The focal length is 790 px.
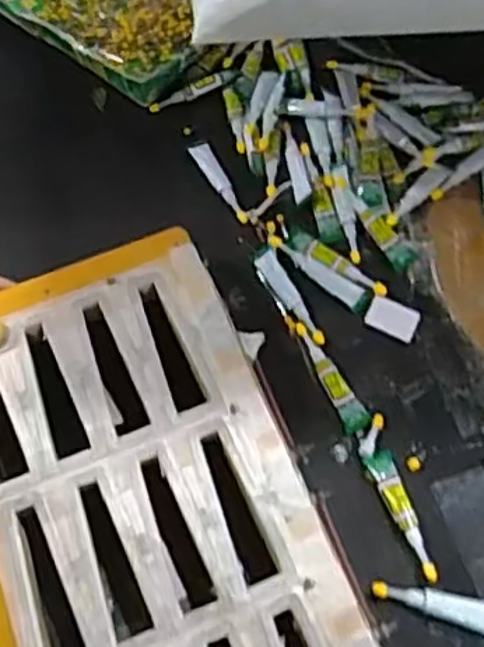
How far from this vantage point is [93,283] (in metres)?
0.550

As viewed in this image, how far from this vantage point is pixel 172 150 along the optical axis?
64.7 cm

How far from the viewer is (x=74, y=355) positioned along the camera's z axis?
533mm

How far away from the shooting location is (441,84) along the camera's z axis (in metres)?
0.677

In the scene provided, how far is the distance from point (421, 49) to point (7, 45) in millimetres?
371

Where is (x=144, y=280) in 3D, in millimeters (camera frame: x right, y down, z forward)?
(-70, -31, 557)

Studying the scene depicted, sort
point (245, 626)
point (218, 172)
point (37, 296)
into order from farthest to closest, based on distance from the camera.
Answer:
point (218, 172) > point (37, 296) > point (245, 626)

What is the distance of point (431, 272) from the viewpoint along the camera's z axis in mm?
627

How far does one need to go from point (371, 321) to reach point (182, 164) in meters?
0.196

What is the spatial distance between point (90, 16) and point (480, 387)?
18.13 inches

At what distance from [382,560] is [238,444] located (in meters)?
0.126

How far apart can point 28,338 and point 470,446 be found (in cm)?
31.8

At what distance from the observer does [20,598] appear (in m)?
0.478

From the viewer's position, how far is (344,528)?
0.558 metres

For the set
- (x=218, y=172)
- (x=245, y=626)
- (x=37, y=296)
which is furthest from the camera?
(x=218, y=172)

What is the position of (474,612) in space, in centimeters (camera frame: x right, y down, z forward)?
(14.4, 18.0, 53.4)

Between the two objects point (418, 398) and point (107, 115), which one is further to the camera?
point (107, 115)

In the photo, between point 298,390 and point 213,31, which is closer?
point 213,31

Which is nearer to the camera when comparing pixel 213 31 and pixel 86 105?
pixel 213 31

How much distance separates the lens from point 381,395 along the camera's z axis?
587 millimetres

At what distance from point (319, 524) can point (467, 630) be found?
116 millimetres

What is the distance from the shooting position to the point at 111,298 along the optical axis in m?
0.552

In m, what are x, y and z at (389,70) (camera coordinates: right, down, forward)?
(0.127, -0.221, 0.687)
